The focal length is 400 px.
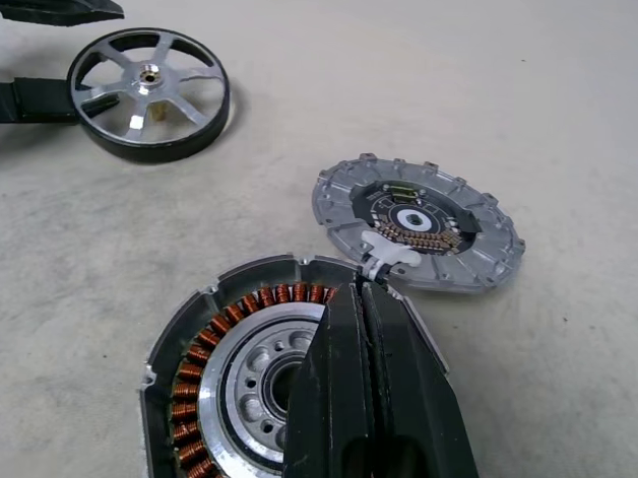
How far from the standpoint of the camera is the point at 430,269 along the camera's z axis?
0.460 feet

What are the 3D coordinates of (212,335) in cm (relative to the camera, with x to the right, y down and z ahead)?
(-3.3, 3.0, 12.4)

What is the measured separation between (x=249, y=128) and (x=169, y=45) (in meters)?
0.060

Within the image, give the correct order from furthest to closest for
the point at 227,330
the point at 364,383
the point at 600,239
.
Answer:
1. the point at 600,239
2. the point at 227,330
3. the point at 364,383

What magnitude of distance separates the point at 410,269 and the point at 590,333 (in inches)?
2.90

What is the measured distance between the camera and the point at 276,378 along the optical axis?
4.60 inches

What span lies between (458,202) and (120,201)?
0.153m

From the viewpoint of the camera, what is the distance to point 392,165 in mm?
192

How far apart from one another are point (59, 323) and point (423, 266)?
5.18 inches

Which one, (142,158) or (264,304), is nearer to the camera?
(264,304)

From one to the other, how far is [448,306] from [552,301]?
0.135 feet

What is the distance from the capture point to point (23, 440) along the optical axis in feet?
0.385

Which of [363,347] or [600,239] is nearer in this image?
[363,347]

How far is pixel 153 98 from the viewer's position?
19.8 centimetres

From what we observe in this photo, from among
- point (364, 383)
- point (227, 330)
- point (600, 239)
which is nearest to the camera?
point (364, 383)

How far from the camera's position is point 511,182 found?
197mm

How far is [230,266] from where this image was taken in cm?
16.1

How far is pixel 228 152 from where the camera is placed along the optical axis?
0.206m

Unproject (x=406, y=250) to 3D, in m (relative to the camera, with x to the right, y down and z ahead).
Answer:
(0.031, 0.004, 0.142)

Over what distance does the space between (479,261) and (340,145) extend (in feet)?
0.320

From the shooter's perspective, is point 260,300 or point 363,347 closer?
point 363,347

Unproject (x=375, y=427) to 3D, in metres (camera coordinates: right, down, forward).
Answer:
(0.009, 0.029, 0.062)

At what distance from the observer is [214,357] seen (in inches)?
4.70
